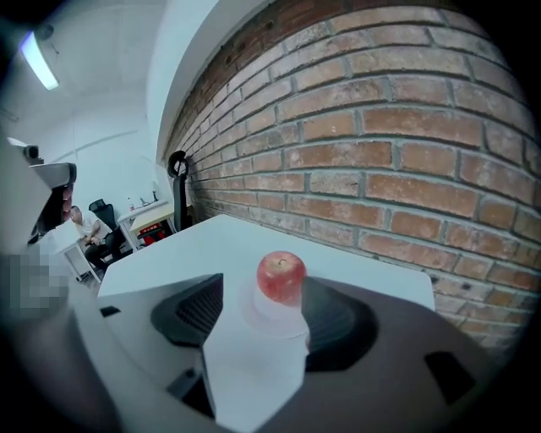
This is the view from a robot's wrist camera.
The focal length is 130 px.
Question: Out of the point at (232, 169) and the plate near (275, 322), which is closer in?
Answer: the plate near (275, 322)

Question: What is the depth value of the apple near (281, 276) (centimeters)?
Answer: approximately 16.4 cm

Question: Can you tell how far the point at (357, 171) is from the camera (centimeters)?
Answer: approximately 20.4 cm

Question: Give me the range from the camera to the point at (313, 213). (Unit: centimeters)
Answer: approximately 30.9 cm

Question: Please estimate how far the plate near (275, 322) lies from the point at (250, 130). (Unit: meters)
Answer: approximately 0.462 m

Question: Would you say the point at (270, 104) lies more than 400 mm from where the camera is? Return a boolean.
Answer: false

